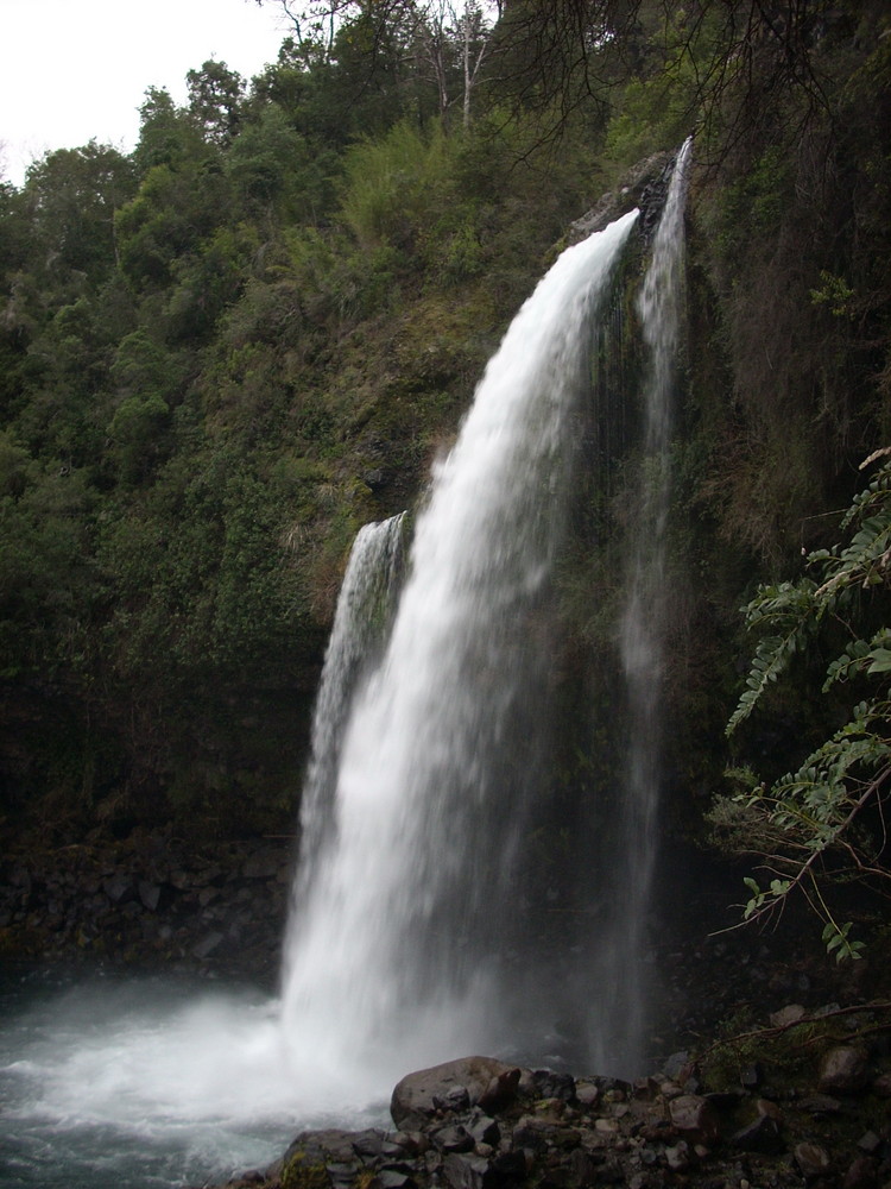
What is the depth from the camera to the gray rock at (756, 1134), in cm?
557.4
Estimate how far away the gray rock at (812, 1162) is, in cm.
535.9
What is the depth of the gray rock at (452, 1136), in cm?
569.9
